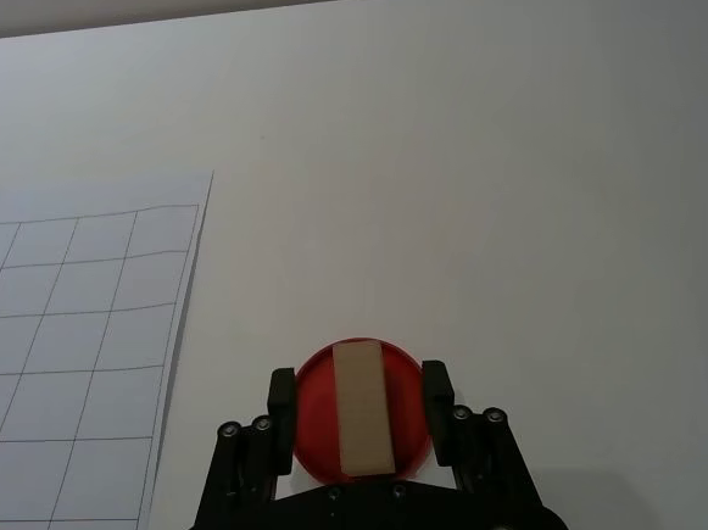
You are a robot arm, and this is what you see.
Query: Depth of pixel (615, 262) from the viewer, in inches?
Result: Approx. 9.3 inches.
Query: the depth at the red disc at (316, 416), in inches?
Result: Approx. 8.2 inches.
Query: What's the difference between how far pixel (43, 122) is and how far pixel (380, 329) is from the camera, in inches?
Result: Approx. 4.0 inches.
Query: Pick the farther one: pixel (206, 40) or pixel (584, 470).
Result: Pixel (206, 40).
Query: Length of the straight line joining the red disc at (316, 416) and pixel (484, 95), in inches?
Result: Approx. 8.6 inches.
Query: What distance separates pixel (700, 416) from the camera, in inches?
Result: Approx. 7.8 inches.
